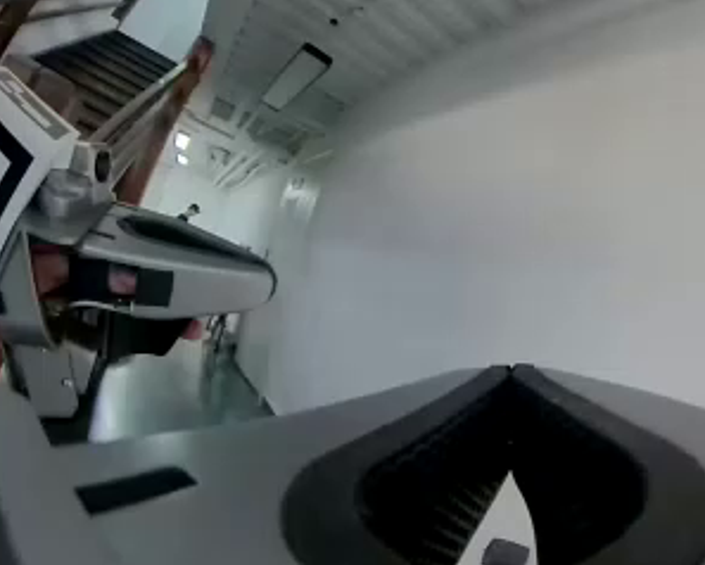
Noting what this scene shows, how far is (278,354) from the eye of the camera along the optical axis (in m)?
2.787

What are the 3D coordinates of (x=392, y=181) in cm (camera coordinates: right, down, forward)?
(19.3, -52.7, 189.1)

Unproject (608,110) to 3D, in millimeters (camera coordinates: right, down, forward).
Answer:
(729, -507, 791)

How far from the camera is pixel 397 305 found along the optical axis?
158.9 centimetres

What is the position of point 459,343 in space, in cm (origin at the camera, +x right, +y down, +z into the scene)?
(34.5, 21.3, 120.7)

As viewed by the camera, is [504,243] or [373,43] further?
[373,43]

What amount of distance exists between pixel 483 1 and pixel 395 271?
1355 millimetres

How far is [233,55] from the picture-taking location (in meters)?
2.867

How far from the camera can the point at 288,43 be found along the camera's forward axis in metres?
2.382

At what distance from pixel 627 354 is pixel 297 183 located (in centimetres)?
325.9

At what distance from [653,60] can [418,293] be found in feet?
3.975

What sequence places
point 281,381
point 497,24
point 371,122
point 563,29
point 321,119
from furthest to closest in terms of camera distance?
1. point 321,119
2. point 281,381
3. point 371,122
4. point 497,24
5. point 563,29

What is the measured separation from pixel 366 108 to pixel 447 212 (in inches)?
61.52

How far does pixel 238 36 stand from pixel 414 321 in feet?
8.258

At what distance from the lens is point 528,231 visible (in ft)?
3.323

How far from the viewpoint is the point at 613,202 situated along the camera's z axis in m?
0.751

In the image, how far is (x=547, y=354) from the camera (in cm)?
88.5

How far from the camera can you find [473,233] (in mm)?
1243

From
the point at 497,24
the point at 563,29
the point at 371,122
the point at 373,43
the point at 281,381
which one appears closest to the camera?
the point at 563,29

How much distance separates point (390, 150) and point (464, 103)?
0.612 metres

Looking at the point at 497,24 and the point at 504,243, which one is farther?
the point at 497,24

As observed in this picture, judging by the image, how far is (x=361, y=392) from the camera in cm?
170.8
